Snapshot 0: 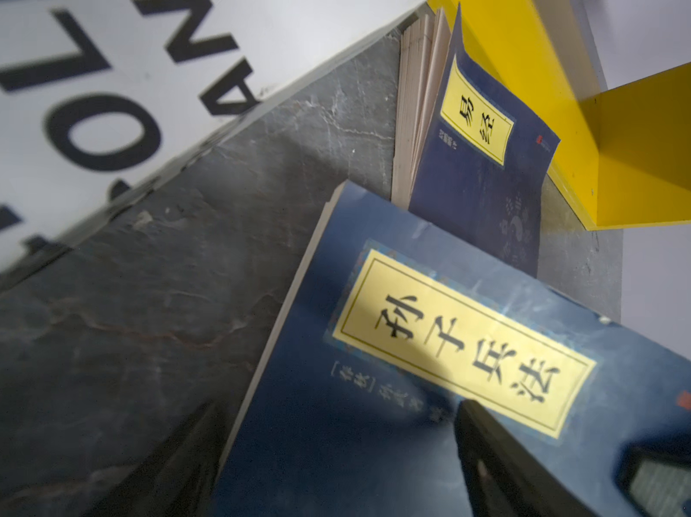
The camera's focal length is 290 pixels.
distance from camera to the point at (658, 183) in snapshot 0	15in
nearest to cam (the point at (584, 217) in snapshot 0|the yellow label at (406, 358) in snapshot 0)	The yellow label at (406, 358) in snapshot 0
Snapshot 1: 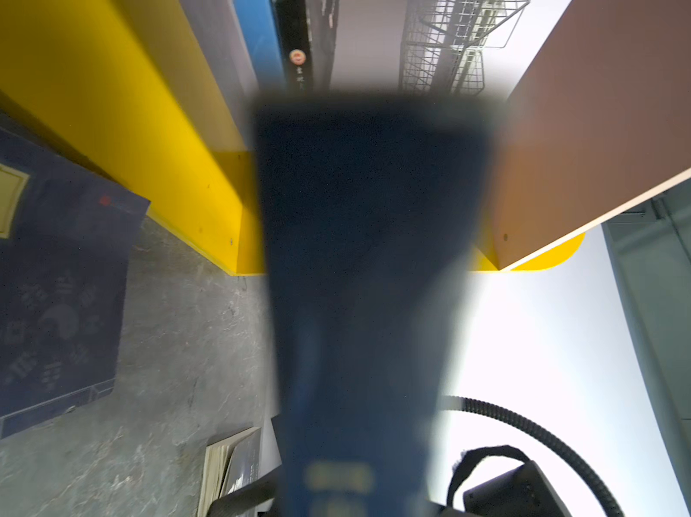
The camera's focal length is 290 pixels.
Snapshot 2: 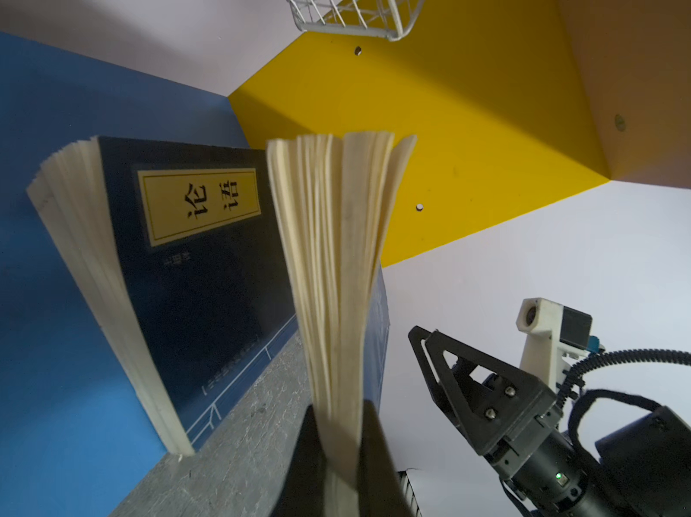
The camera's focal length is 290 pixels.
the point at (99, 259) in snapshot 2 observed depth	4in
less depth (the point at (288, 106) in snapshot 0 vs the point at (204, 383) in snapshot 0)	The point at (204, 383) in snapshot 0
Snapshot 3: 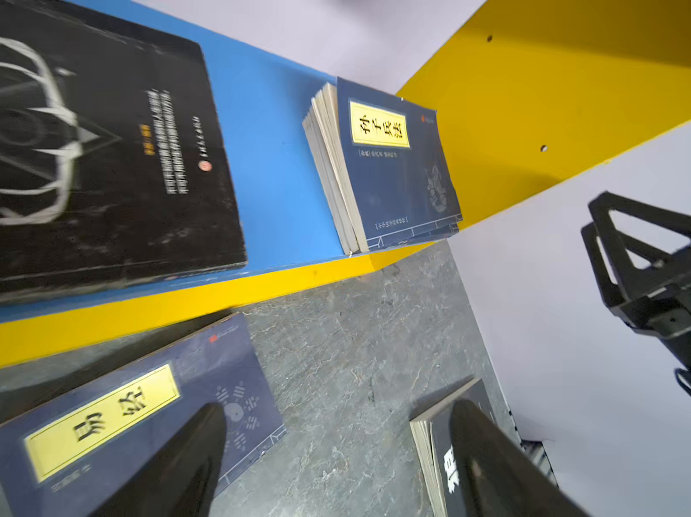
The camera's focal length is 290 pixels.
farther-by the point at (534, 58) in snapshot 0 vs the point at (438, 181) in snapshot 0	4in
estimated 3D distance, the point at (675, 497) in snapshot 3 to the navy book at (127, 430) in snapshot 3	32in
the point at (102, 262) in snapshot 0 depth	3in
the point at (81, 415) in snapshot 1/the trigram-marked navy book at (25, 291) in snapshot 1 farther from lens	The point at (81, 415) in snapshot 1
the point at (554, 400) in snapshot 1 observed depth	29in
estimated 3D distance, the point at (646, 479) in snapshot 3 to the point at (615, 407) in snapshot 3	5in
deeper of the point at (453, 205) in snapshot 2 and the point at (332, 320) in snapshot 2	The point at (453, 205) in snapshot 2
